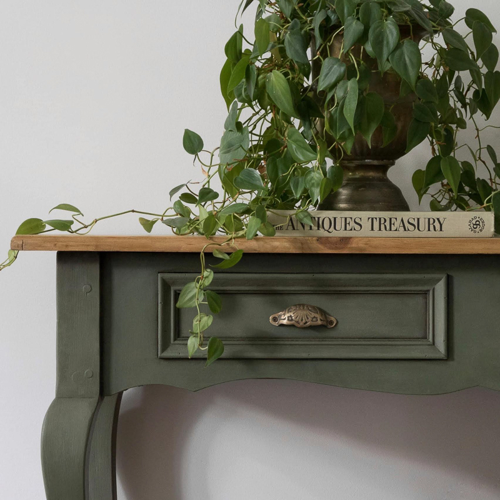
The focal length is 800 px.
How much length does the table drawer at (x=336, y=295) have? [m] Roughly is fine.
0.38
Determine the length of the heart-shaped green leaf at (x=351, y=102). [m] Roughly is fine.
0.07
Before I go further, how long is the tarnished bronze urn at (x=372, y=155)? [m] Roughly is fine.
0.27
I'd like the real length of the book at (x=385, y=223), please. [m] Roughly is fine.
0.30
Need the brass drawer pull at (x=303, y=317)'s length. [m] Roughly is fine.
0.09
